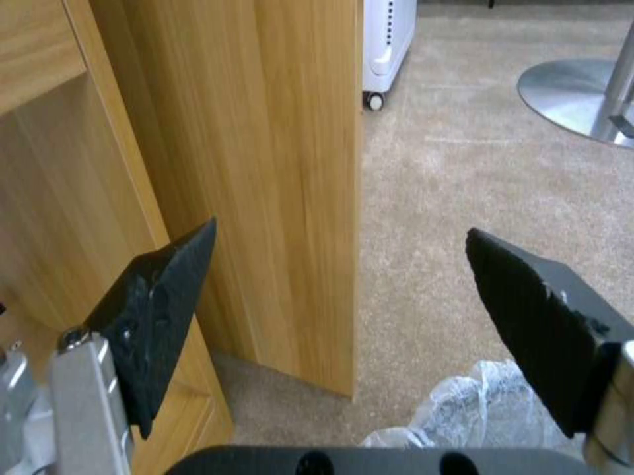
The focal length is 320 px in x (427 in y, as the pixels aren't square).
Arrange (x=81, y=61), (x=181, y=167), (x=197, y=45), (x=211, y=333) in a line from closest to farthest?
(x=81, y=61), (x=197, y=45), (x=181, y=167), (x=211, y=333)

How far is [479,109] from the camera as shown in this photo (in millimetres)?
1028

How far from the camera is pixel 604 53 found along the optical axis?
1192 mm

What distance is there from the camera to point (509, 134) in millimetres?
912

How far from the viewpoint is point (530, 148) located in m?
0.858

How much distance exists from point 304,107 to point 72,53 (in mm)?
190

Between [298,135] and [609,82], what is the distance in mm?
1188

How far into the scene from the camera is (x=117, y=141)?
280mm

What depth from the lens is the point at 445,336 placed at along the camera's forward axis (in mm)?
545

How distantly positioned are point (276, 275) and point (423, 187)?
1.699ft

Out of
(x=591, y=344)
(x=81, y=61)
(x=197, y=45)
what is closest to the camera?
(x=591, y=344)

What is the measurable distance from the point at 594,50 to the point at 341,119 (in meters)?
1.459

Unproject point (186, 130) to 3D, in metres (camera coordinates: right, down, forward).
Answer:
(-0.157, -0.103, 0.390)

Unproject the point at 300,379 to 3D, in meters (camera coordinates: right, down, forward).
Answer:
(-0.023, 0.165, 0.510)

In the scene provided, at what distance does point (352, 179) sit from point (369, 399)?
280mm

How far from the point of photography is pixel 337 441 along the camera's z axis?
455mm

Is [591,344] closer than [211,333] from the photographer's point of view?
Yes

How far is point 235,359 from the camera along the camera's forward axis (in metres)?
0.545

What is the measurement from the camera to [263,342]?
50.1 centimetres

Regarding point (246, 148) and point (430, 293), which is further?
point (430, 293)

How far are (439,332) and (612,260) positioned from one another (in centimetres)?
36.0

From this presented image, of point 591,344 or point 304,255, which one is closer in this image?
point 591,344

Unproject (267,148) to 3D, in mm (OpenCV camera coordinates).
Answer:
(-54, -79, 361)
